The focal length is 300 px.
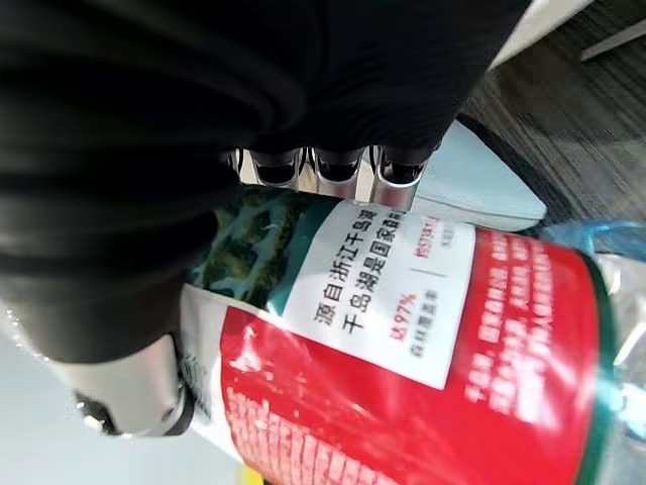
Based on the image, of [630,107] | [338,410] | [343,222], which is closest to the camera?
[338,410]

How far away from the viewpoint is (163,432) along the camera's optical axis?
0.256ft

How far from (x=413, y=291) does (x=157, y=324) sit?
0.174 ft

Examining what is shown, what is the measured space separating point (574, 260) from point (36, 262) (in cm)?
10.0

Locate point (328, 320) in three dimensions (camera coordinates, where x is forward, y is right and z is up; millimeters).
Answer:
(66, 3, -14)

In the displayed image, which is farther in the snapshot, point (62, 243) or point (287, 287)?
point (287, 287)

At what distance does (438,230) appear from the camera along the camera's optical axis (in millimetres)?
76

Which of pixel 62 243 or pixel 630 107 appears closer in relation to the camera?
pixel 62 243

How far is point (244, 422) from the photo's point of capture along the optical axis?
0.072m

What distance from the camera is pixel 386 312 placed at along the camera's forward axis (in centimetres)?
6.5

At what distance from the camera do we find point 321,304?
0.224 feet

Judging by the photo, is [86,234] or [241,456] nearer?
[86,234]

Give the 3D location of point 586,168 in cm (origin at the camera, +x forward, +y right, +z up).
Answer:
(57.9, 52.8, 16.7)

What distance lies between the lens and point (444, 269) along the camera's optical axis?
0.068m

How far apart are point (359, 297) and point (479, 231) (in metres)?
0.036

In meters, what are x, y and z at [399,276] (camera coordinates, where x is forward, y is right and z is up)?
(0.069, 0.020, -0.005)

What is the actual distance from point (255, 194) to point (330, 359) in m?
0.056

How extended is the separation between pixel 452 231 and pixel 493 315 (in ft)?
0.077

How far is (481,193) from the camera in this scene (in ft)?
1.546

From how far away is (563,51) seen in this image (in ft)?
2.038

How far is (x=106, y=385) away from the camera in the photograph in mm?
61

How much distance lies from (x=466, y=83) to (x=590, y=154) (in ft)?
2.393

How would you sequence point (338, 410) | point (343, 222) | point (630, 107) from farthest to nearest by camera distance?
point (630, 107)
point (343, 222)
point (338, 410)
